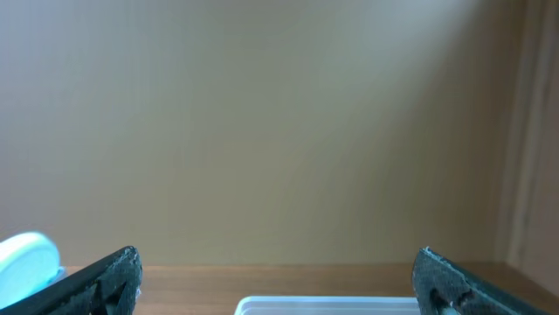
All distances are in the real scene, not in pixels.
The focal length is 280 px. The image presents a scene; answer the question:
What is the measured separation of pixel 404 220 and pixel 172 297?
53.0 centimetres

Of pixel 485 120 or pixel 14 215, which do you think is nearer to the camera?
pixel 485 120

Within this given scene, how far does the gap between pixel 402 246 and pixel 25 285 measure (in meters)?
0.705

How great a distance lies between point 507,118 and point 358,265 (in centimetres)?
46.0

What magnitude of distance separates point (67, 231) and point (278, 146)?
1.752ft

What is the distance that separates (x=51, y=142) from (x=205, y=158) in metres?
0.343

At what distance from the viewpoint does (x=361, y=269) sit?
646 millimetres

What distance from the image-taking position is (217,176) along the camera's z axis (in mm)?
635

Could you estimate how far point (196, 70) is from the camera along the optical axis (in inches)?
23.40

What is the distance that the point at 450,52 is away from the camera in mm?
588

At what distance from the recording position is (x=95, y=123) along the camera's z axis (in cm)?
61.4

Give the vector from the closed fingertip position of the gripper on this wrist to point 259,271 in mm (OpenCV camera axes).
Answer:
(-39, 229, 555)

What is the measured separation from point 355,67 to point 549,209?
0.474 m

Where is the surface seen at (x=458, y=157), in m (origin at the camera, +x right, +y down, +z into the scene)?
(0.402, 0.003, 0.625)

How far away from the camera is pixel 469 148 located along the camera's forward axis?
24.42 inches

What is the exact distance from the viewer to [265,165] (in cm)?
63.1

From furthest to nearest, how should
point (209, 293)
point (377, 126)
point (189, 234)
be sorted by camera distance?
1. point (189, 234)
2. point (377, 126)
3. point (209, 293)

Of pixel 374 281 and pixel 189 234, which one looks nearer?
pixel 374 281

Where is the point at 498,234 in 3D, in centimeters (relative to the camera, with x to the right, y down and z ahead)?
(51.8, 18.1, 65.7)

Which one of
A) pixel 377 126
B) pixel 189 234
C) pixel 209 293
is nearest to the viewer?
pixel 209 293

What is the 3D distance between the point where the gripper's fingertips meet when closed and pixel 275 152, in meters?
0.533

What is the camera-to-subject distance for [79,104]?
1.993ft

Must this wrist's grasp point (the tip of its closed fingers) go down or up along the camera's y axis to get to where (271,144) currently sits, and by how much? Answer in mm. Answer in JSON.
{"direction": "up", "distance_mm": 60}

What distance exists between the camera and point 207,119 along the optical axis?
0.612 m

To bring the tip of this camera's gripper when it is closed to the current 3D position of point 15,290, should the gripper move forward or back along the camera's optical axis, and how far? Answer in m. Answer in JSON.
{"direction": "forward", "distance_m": 0.293}

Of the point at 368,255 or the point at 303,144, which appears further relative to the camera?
the point at 368,255

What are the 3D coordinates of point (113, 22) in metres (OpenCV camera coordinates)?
(-0.337, -0.275, 0.577)
